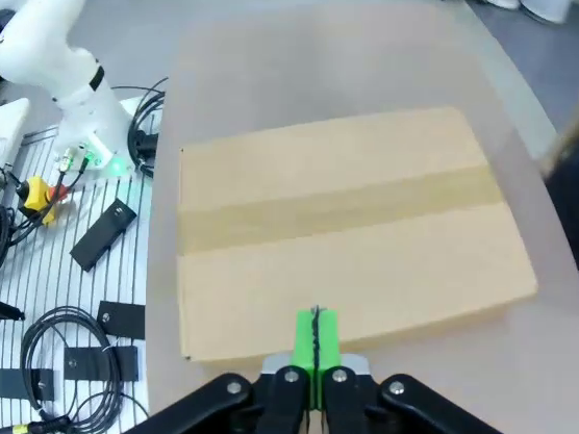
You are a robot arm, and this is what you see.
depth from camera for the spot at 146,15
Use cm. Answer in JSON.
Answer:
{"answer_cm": 238.5}
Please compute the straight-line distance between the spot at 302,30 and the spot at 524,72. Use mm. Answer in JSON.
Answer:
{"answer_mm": 1925}
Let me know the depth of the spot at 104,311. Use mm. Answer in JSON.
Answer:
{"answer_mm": 580}
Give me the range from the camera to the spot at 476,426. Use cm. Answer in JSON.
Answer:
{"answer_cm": 8.1}
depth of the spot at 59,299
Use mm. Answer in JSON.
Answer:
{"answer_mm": 611}
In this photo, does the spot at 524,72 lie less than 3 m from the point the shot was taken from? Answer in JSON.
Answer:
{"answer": true}
